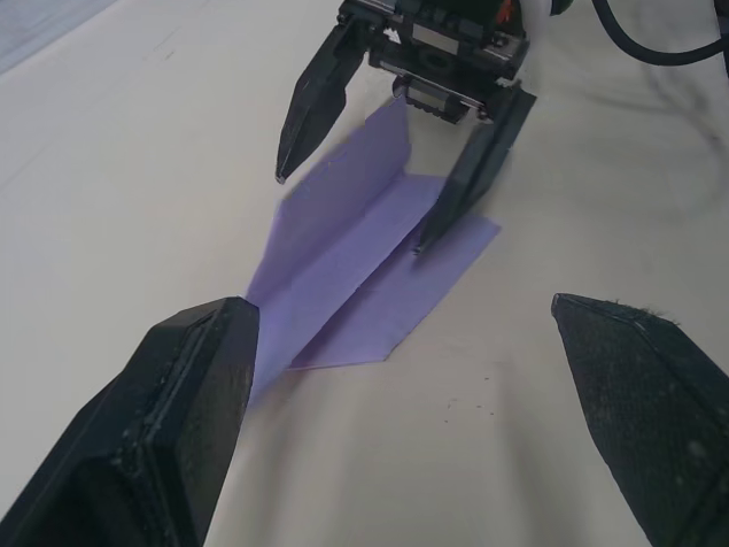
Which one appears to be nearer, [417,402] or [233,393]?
[233,393]

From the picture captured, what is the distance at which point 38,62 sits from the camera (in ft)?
1.309

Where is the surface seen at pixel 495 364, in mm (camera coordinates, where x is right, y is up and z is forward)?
(49, -34, 168)

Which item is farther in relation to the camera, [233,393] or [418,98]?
[418,98]

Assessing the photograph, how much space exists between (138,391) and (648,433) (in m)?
0.076

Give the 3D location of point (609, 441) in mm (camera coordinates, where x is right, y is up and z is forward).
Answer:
(44, -30, 80)

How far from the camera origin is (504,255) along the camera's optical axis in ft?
0.646

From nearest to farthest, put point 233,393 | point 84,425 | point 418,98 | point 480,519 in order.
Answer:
point 84,425 < point 233,393 < point 480,519 < point 418,98

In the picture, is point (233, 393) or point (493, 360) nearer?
point (233, 393)

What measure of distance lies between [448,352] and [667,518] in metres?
0.111

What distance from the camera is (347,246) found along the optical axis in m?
0.199

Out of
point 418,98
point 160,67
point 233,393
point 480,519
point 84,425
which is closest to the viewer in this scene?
point 84,425

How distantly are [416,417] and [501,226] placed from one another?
9.6cm

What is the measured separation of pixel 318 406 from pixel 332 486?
0.096ft

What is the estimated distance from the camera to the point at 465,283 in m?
0.193

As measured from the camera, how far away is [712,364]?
0.065 meters

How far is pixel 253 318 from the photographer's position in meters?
0.098

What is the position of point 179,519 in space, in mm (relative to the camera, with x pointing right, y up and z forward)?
(-25, -34, 61)

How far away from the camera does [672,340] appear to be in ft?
0.227

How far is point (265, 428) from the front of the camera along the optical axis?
6.68 inches

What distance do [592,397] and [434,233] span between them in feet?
0.314

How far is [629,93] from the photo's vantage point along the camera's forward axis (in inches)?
9.72
